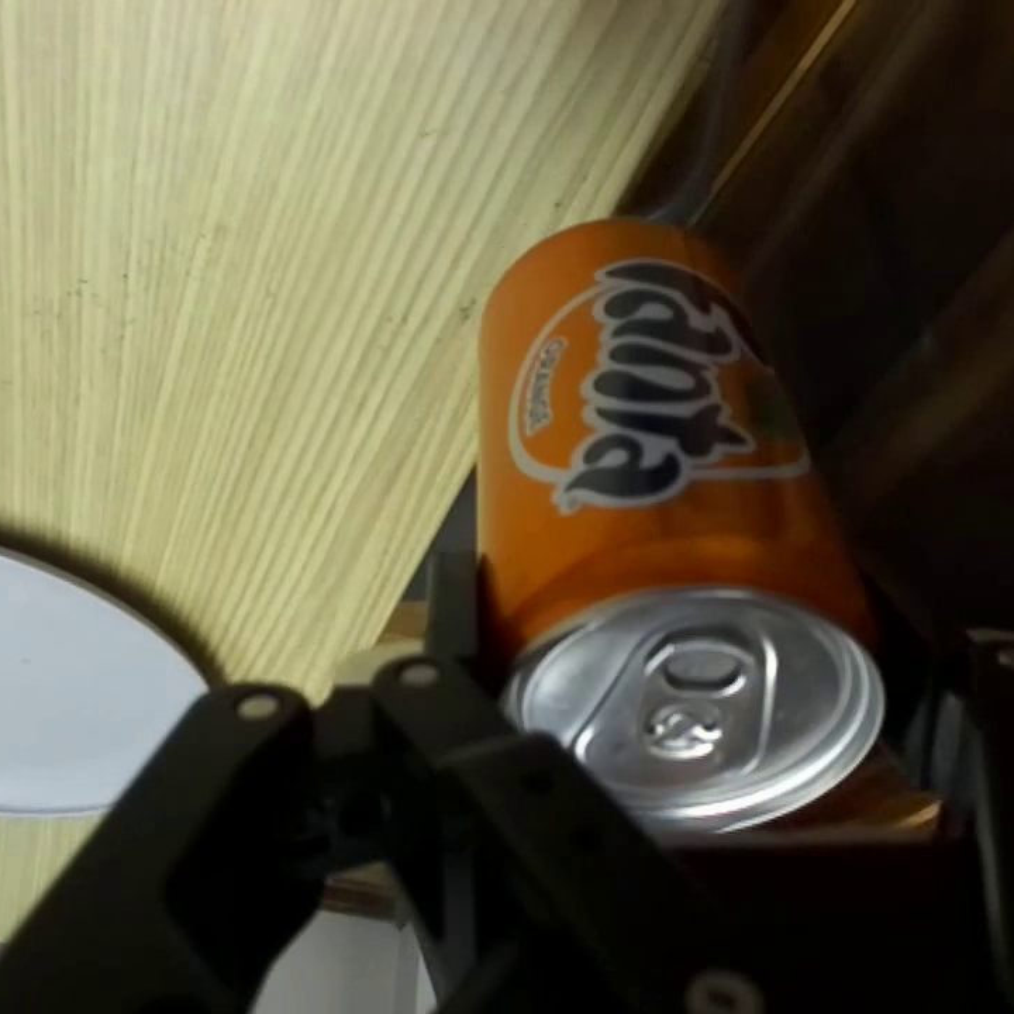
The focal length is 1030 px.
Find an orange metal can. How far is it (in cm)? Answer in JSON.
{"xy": [649, 487], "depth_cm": 14.6}
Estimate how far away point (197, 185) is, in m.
0.31
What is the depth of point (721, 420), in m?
0.16
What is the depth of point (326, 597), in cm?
46.3
